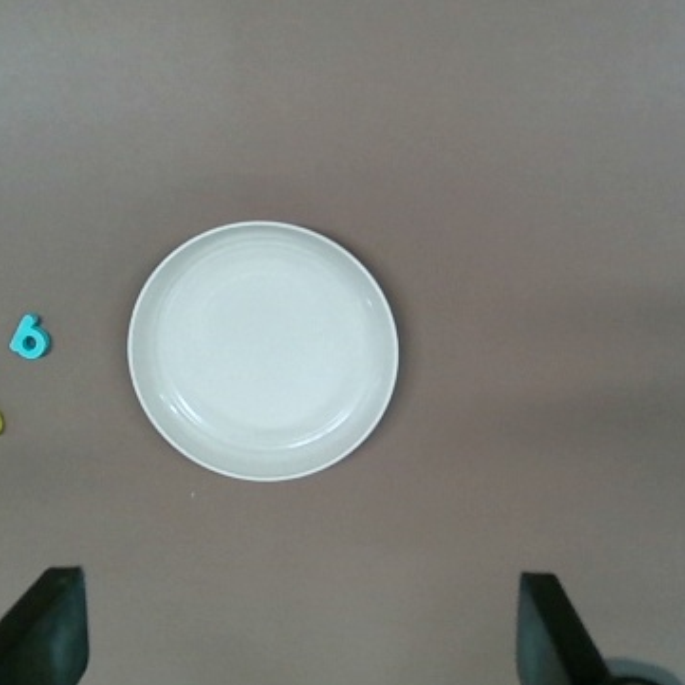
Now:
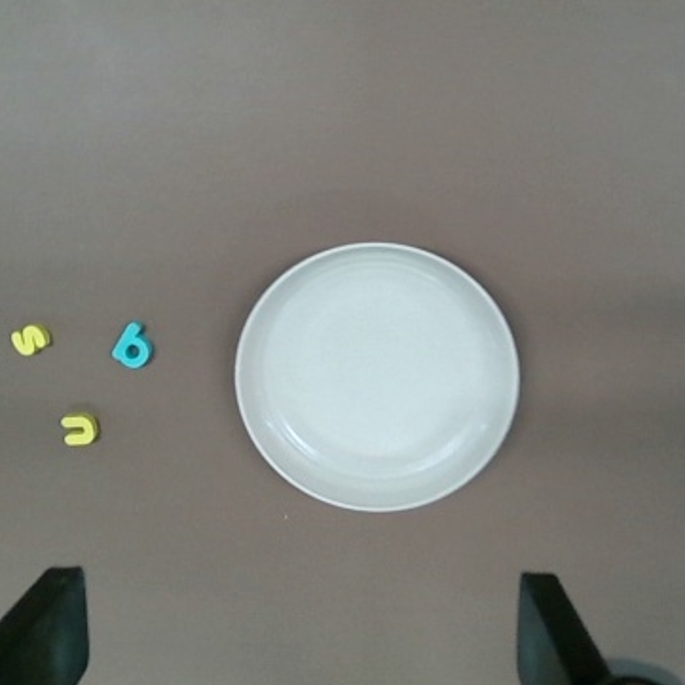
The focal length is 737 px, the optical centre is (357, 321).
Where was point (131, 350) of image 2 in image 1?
[28, 341]
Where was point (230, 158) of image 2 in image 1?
[110, 149]
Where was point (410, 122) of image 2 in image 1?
[279, 105]
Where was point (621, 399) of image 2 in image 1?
[500, 358]
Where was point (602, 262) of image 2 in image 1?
[471, 229]
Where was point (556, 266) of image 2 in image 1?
[428, 235]
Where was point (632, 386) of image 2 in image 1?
[510, 344]
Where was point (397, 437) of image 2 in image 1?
[292, 409]
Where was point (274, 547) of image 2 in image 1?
[184, 525]
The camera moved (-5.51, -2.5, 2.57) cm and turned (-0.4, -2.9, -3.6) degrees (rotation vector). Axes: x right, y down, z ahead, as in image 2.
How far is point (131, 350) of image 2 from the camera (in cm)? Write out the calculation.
In image 1: (28, 341)
Lens distortion: small
With the camera's turn undone = (28, 341) rotated by (0.4, 2.9, 3.6) degrees = (71, 316)
Shift in x = 71 - 131 = -60 px
Pixels from centre = 71 - 357 = -286 px
Depth = (focal length * move right - pixels from centre * move ahead) / shift = (737 * (-5.51) - (-286) * 2.57) / (-60) = (-4060.87 - (-735.02)) / (-60) = -3325.85 / (-60) = 55.4 cm
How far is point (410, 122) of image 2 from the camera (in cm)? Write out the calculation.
In image 1: (279, 105)
Lens distortion: small
With the camera's turn undone = (279, 105) rotated by (0.4, 2.9, 3.6) degrees = (330, 97)
Shift in x = 330 - 410 = -80 px
Pixels from centre = 330 - 357 = -27 px
Depth = (focal length * move right - pixels from centre * move ahead) / shift = (737 * (-5.51) - (-27) * 2.57) / (-80) = (-4060.87 - (-69.39)) / (-80) = -3991.48 / (-80) = 49.9 cm
